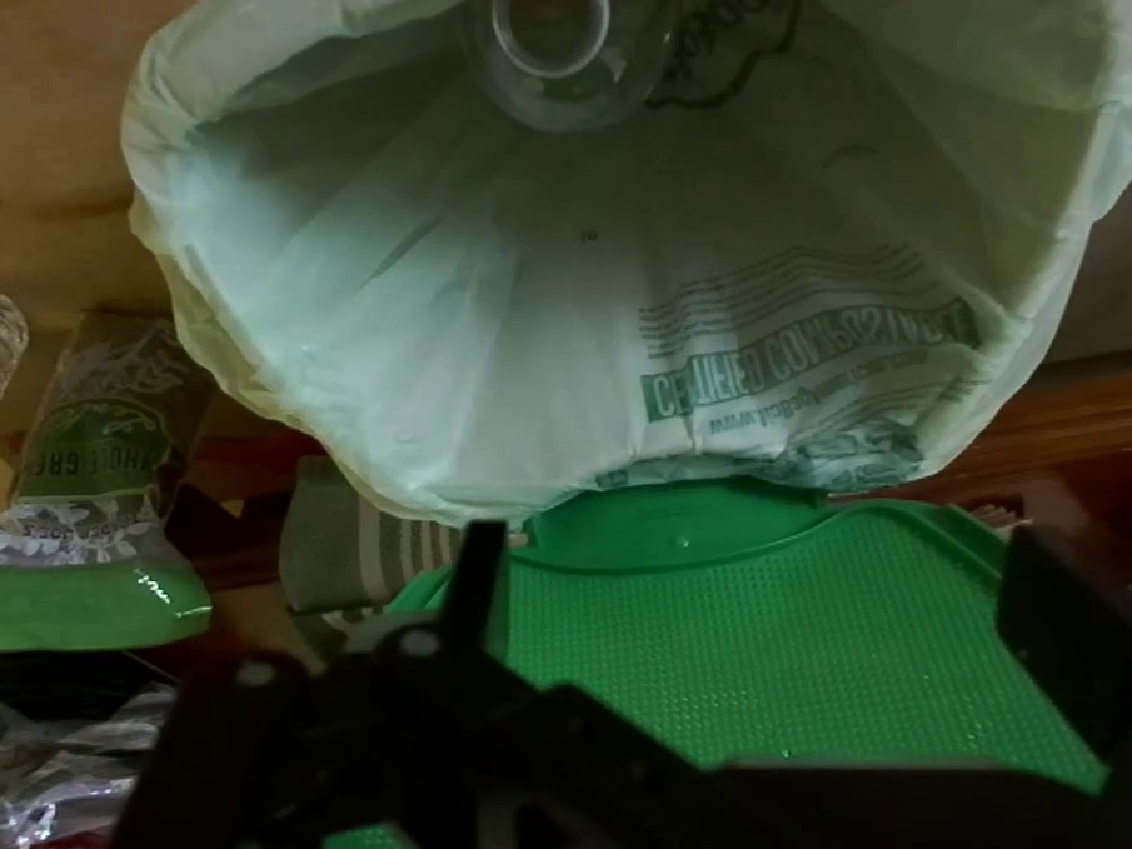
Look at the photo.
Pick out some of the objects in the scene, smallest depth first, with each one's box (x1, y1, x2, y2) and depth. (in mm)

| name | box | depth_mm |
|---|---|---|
| clear plastic bottle | [462, 0, 677, 133] | 349 |
| striped cloth | [279, 458, 462, 660] | 496 |

